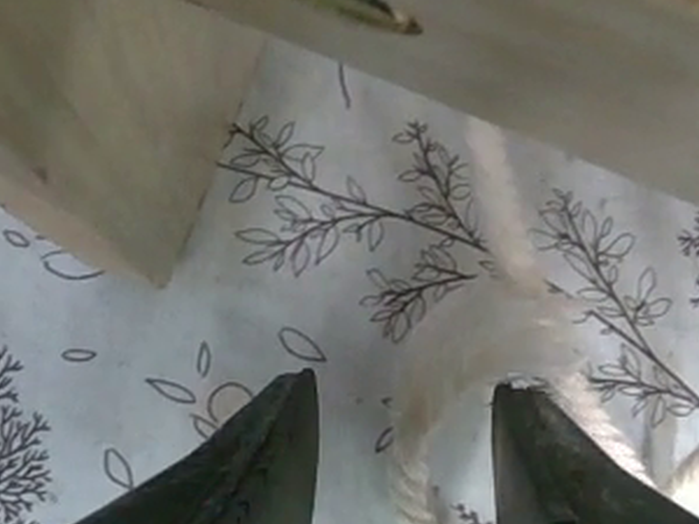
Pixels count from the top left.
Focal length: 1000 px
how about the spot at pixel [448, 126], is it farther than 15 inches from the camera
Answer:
nope
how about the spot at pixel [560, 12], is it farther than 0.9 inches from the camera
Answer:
yep
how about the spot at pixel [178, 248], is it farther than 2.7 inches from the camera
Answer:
yep
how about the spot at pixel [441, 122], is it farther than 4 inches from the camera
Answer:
yep
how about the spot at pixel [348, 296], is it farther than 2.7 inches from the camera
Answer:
yep
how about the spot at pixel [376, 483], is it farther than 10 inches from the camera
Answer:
nope
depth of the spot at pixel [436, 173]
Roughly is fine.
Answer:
6 inches
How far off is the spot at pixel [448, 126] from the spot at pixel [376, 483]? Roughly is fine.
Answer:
2 inches
